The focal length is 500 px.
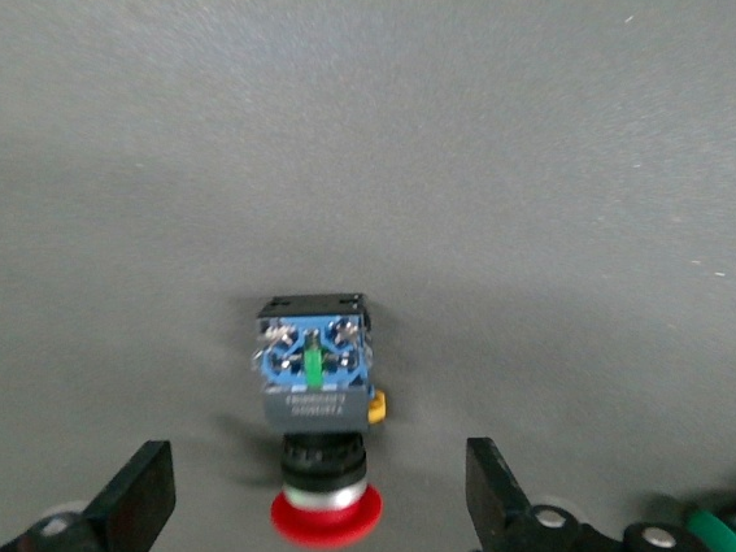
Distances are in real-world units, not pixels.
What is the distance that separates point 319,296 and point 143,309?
0.064 meters

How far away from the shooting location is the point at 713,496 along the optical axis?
0.635ft

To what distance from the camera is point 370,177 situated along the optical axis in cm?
16.8

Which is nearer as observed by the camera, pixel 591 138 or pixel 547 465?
pixel 591 138

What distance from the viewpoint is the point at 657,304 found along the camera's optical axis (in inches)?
7.00

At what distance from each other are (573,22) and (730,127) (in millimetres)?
62

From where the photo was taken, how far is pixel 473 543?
19.8 cm

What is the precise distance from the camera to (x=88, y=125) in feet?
0.537

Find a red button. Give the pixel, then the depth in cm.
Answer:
(312, 376), 15.3 cm

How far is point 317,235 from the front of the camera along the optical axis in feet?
0.564

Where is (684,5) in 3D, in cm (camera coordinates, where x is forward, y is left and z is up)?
(15.8, -9.8, 8.3)

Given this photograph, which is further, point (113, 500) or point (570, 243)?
point (570, 243)

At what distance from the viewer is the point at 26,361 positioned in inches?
7.13

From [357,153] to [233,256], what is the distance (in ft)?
0.181

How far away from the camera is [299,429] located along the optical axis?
0.156 metres

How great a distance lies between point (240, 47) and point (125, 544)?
14.4 centimetres

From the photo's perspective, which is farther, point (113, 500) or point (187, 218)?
point (187, 218)

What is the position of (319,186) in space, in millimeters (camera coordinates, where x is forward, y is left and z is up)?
(168, 16, 30)
